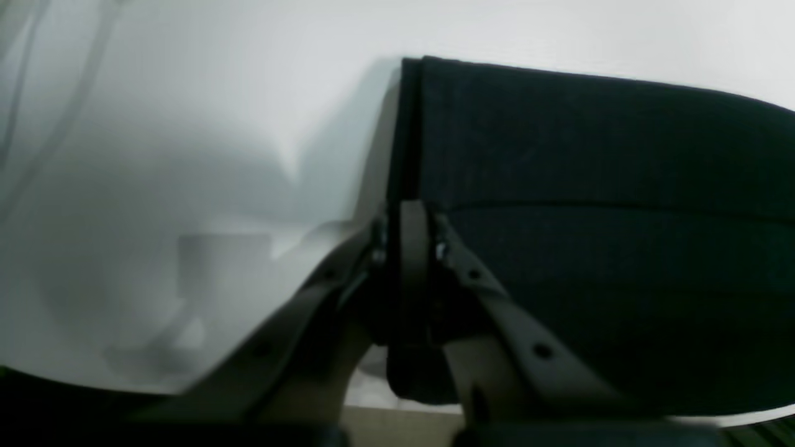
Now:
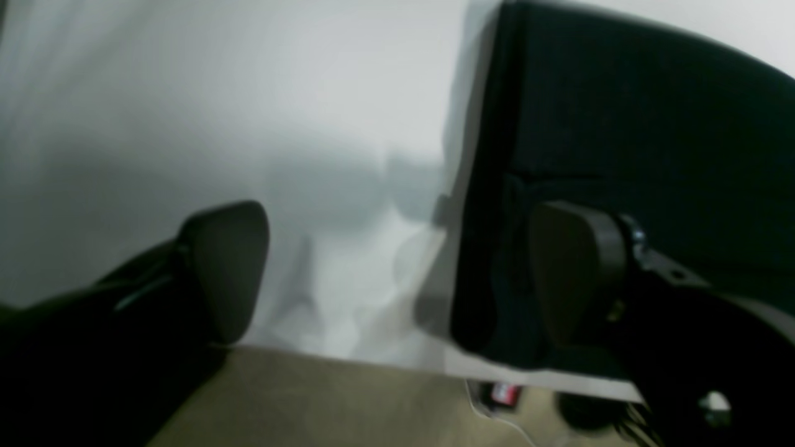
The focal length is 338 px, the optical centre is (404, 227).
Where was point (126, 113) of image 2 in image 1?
[82, 195]
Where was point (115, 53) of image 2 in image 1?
[65, 141]
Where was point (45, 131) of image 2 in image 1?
[15, 215]
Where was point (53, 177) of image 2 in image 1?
[27, 256]
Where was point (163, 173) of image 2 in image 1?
[120, 247]
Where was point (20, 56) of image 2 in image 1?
out of view
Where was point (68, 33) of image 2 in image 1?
[22, 125]
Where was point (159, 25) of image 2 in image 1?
[101, 112]
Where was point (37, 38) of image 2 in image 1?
out of view
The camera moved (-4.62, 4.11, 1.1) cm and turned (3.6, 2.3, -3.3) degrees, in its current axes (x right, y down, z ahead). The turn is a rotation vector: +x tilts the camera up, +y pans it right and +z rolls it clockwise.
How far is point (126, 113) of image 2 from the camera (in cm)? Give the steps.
Match in image 1: (82, 195)
Lens distortion: small
Without the rotation = (82, 195) rotated by (-3.6, -2.3, 3.3) degrees = (59, 196)
Shift in y = 196 − 113 = 83 px
Pixels from centre = 196 − 227 = -31 px
Depth = (focal length × move down − pixels from centre × move ahead) / shift = (338 × 4.11 − (-31) × 1.1) / 83 = (1389.18 − (-34.1)) / 83 = 1423.28 / 83 = 17.1 cm
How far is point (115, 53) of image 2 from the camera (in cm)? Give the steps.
Match in image 1: (65, 141)
Lens distortion: small
Without the rotation = (65, 141) rotated by (-3.6, -2.3, 3.3) degrees = (48, 140)
Shift in y = 140 − 53 = 87 px
Pixels from centre = 140 − 227 = -87 px
Depth = (focal length × move down − pixels from centre × move ahead) / shift = (338 × 4.11 − (-87) × 1.1) / 87 = (1389.18 − (-95.7)) / 87 = 1484.88 / 87 = 17.1 cm
